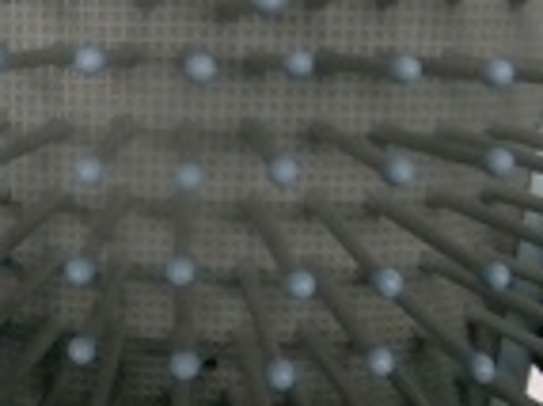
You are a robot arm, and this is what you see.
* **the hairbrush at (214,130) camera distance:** 3.3 in.
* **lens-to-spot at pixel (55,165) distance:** 3.3 in.
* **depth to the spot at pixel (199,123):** 3.3 in.
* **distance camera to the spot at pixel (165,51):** 3.2 in.
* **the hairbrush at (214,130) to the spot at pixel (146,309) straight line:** 0.8 in.
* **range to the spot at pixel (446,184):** 3.5 in.
